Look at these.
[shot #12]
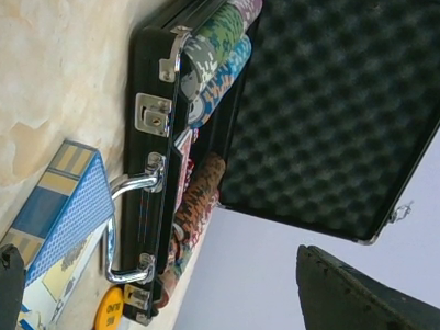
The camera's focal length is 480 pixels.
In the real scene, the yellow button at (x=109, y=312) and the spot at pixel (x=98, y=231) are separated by 16.3 centimeters, point to point.
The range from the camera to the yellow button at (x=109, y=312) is 41.0 centimeters.
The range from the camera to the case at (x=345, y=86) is 51.2 centimeters.
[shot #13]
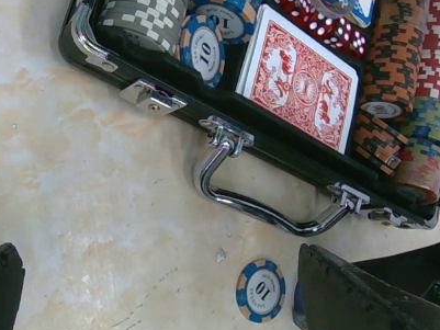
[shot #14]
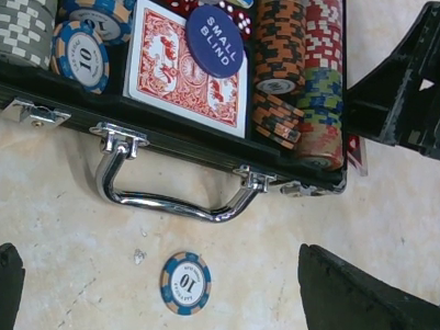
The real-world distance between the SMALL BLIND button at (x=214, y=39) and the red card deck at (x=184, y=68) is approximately 3.2 centimeters.
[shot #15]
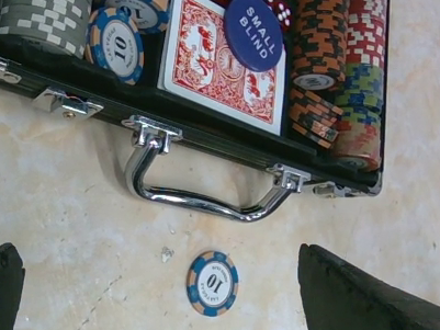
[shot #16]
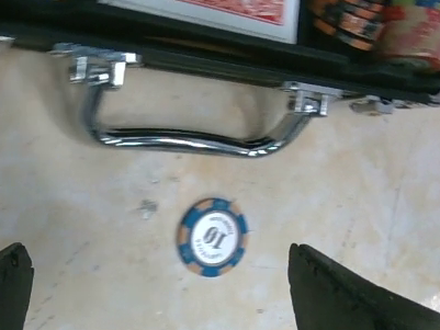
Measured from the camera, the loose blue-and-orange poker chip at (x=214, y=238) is 23.9 centimeters away.
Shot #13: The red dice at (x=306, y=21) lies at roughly 31.5 centimeters from the camera.
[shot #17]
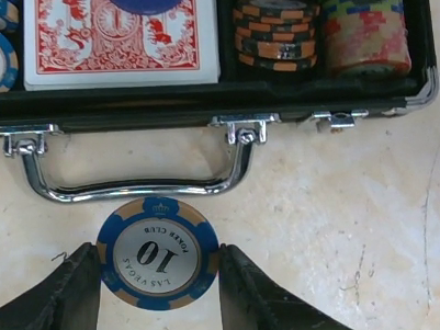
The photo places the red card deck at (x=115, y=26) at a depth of 22.7 centimeters.
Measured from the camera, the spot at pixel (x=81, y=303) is 10.1 centimeters away.
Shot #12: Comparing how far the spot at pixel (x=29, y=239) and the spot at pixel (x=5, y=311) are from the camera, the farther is the spot at pixel (x=29, y=239).
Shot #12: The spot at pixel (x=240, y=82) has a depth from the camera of 51.5 centimeters.
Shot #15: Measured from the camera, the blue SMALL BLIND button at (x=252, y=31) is 29.6 centimeters away.
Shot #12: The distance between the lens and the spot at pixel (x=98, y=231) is 27.9 centimeters.
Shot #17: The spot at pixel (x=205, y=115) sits 22.4 centimeters from the camera.
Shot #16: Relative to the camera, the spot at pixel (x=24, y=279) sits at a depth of 13.4 centimeters.
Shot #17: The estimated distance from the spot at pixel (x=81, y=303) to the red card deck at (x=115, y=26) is 16.1 centimeters.
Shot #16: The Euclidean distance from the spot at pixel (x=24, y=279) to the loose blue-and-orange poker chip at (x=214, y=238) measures 11.8 centimeters.
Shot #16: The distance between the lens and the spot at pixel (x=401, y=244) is 31.8 centimeters.
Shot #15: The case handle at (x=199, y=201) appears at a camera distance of 28.3 centimeters.
